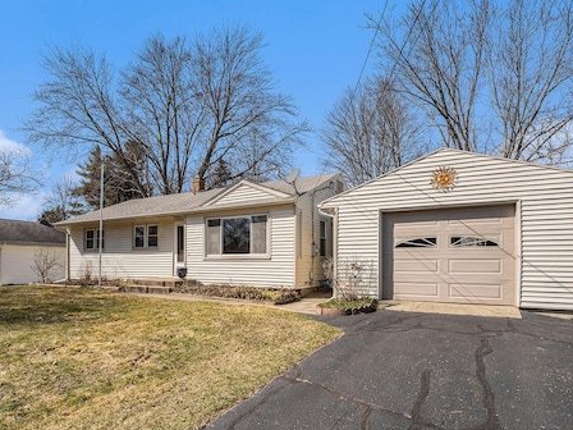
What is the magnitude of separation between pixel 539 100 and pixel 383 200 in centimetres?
1351

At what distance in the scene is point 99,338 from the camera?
5.85 metres

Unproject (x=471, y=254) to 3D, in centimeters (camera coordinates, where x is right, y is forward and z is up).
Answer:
(427, 891, -93)

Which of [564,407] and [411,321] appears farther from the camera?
[411,321]

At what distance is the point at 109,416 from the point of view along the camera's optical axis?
3172 millimetres

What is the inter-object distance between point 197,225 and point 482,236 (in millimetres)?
9045

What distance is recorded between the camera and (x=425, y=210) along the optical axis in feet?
30.9

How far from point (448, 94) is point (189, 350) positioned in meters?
19.9

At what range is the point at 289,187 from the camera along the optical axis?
1273 centimetres

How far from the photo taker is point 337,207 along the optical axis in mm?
10280

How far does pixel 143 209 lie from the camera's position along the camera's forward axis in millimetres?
15952

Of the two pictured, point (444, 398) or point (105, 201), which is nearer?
point (444, 398)

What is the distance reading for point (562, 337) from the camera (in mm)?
5862

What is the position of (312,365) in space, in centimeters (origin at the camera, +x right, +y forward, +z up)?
(32, 457, -188)

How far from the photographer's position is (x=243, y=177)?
27256 mm

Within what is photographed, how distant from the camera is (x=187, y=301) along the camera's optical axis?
10.0m

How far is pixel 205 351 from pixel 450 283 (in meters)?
6.35

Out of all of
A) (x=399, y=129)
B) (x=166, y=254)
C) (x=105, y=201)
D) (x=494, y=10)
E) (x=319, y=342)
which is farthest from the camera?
(x=105, y=201)

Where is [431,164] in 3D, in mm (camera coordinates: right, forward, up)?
(3474, 9337, 1195)

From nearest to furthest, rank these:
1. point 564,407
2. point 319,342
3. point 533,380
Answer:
1. point 564,407
2. point 533,380
3. point 319,342

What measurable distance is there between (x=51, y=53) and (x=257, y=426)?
29.5 meters

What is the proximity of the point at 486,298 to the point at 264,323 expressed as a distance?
5278 millimetres

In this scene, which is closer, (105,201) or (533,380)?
(533,380)
